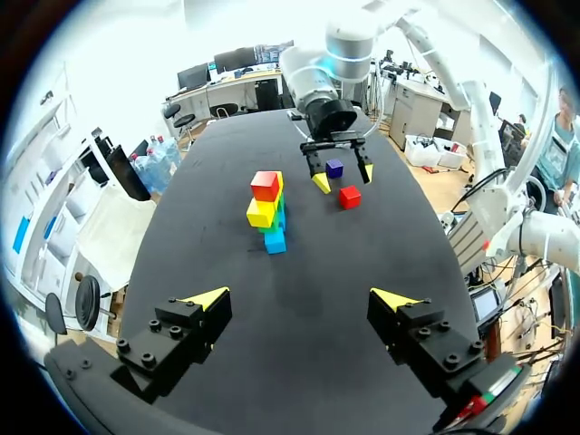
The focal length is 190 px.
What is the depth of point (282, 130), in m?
0.598
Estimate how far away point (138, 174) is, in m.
1.396
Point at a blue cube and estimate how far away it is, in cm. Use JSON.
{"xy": [275, 240], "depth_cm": 29.6}
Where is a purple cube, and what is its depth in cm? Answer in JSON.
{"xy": [335, 167], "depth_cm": 40.1}
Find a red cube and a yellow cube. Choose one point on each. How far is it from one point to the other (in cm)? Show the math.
Red cube: at (265, 185), depth ≈ 24.5 cm
Yellow cube: at (260, 212), depth ≈ 25.6 cm
Difference across the image ≈ 3.6 cm
Depth difference = 25.6 - 24.5 = 1.1 cm
Distance = √(difference across the image² + depth difference²) = √(3.6² + 1.1²) = 3.8 cm
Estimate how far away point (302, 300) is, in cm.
26.4
